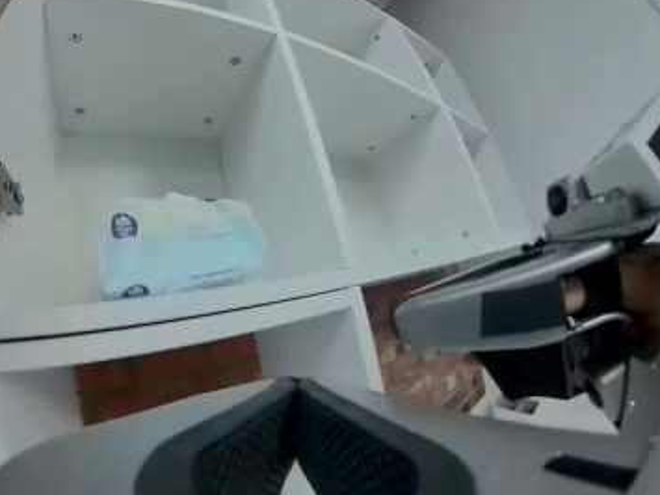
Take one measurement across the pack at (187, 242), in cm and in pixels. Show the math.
Real size ≈ 12.3 cm
Edges: (100, 249), (263, 236)
Apparent size = √((263 - 100)² + (249 - 236)²) = 164 px
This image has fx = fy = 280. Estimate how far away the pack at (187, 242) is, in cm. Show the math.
Depth = focal length × real size / apparent size = 280 × 12.3 / 164 = 21.0 cm
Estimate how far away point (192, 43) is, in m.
0.294
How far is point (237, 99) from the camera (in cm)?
41.0
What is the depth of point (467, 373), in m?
0.791
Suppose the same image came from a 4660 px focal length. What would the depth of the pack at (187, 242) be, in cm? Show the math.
Depth = focal length × real size / apparent size = 4660 × 12.3 / 164 = 349.5 cm
